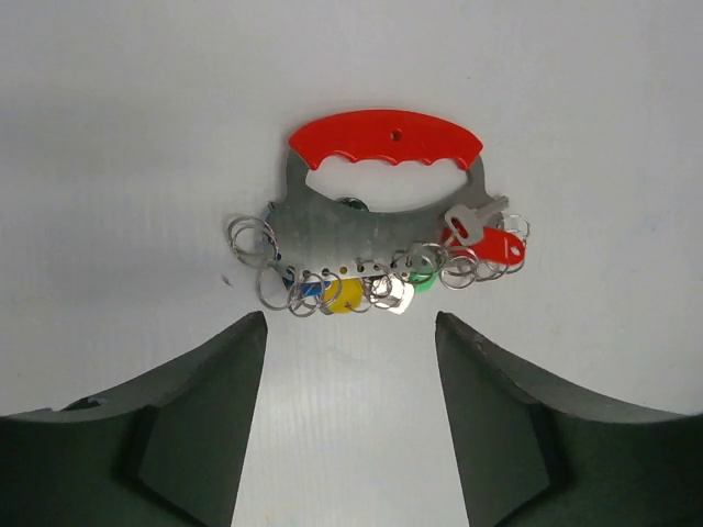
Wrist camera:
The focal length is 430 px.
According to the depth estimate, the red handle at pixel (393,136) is 230 millimeters from the camera.
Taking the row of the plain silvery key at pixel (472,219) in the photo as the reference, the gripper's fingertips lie below it.
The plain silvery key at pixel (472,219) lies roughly 125 millimeters from the fingertips.
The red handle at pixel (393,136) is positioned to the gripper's right.
